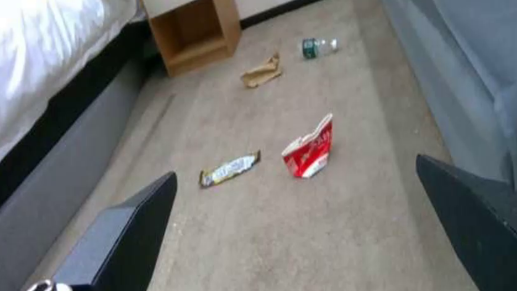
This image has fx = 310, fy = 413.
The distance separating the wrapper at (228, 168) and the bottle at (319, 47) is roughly 604 mm.
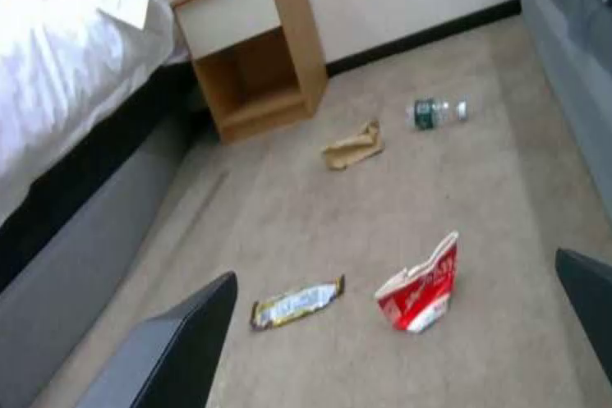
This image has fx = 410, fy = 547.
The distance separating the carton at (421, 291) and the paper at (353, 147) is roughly 560 mm.
